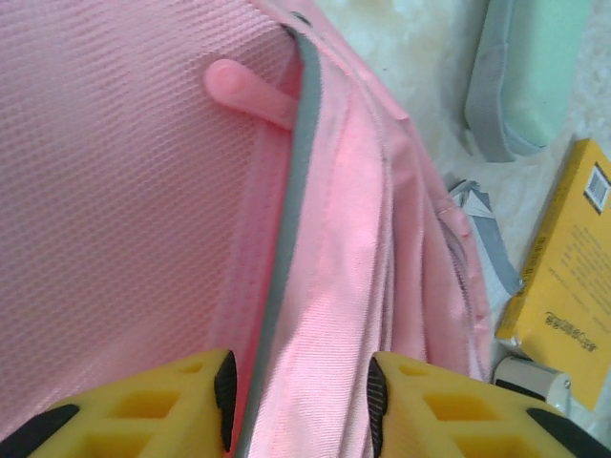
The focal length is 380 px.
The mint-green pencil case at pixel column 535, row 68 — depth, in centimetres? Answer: ~24.6 centimetres
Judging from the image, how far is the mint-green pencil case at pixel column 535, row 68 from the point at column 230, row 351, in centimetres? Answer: ~27.0 centimetres
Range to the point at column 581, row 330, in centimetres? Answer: ~33.3 centimetres
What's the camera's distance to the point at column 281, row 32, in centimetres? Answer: ~11.8 centimetres
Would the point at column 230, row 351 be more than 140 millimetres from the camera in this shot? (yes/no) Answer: no
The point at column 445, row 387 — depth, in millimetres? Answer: ~72 millimetres
